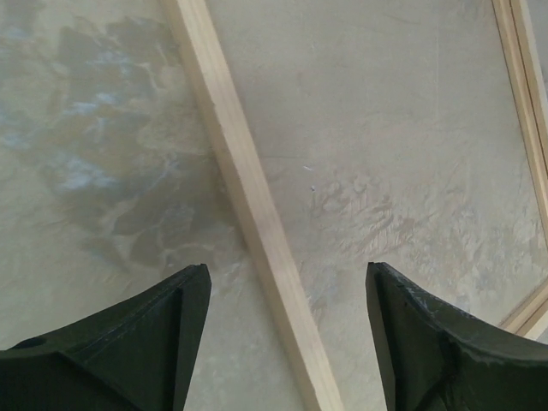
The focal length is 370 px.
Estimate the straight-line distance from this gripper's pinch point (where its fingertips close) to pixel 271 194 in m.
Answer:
0.08

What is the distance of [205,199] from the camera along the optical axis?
0.20m

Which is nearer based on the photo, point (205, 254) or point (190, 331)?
point (190, 331)

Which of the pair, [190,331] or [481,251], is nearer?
[190,331]

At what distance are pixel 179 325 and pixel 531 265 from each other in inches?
14.71

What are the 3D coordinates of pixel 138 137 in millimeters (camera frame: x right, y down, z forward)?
(-65, -33, 185)

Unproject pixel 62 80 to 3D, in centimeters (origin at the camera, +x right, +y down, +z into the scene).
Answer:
(-9.3, -5.5, 17.1)

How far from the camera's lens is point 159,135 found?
18.9 cm

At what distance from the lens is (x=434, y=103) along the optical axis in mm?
288

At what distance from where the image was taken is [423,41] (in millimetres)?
285

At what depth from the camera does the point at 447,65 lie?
29.8 cm

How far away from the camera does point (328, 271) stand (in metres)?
0.23

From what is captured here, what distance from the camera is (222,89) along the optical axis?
0.629 ft

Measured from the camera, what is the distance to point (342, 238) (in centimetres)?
23.9

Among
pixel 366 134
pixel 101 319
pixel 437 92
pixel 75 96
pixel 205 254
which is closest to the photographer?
pixel 101 319

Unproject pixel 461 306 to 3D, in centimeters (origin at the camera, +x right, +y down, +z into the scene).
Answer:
(15.8, 8.4, 29.3)

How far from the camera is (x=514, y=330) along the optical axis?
1.037 ft

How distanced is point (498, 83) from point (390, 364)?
33.2 cm

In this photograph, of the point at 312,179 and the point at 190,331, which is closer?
the point at 190,331

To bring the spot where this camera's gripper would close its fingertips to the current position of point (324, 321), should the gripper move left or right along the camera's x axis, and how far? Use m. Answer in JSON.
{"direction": "right", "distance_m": 0.026}

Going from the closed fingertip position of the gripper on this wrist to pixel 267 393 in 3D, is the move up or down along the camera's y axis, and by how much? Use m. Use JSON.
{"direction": "down", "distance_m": 0.081}

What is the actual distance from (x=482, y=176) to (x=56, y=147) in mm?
318

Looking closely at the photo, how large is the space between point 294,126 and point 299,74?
0.03 metres

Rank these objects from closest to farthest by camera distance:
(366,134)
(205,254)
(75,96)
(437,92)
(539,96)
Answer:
(75,96) < (205,254) < (366,134) < (437,92) < (539,96)

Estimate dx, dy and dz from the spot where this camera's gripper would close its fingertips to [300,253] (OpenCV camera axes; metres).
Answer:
(0.011, 0.003, 0.076)

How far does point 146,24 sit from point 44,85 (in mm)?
56

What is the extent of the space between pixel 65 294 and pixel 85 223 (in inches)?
1.24
